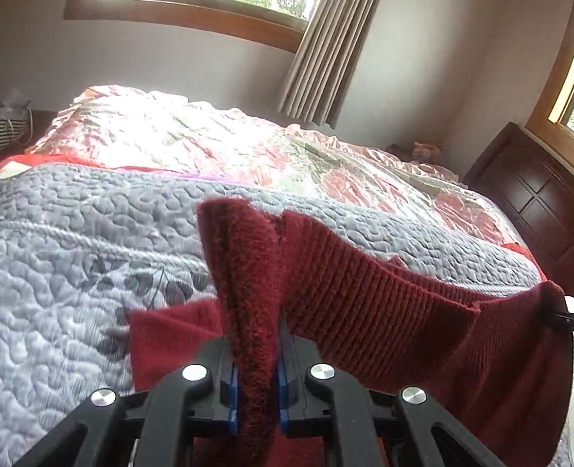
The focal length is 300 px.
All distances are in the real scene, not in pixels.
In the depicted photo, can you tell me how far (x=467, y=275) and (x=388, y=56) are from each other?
5.100ft

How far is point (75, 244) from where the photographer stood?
0.247 meters

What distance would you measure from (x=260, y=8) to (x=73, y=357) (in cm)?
177.9

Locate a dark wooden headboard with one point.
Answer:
(548,199)

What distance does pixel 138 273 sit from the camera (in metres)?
0.260

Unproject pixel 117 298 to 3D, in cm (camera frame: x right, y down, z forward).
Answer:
(-15.0, 5.8, 23.2)

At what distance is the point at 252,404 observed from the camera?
0.083m

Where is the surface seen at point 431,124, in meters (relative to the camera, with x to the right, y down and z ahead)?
(1.034, -0.759, 1.837)

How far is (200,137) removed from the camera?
93.4cm

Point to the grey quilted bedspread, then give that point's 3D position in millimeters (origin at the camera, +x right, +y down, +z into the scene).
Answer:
(27, 286), at (-242, 50, 199)

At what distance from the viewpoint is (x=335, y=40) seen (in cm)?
133.1

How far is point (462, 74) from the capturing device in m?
1.600

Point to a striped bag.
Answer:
(1, 131)

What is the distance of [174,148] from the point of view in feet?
2.771

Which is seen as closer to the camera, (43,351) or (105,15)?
(43,351)

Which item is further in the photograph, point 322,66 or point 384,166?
point 322,66

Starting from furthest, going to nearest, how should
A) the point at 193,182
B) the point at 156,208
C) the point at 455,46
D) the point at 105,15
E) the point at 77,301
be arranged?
1. the point at 455,46
2. the point at 105,15
3. the point at 193,182
4. the point at 156,208
5. the point at 77,301

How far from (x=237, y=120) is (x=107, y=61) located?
3.325ft

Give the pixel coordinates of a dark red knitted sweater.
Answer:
(378, 296)

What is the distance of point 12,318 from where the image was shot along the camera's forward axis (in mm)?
175

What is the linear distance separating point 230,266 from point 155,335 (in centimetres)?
15.3

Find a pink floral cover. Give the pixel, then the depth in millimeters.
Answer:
[208, 135], 962 millimeters
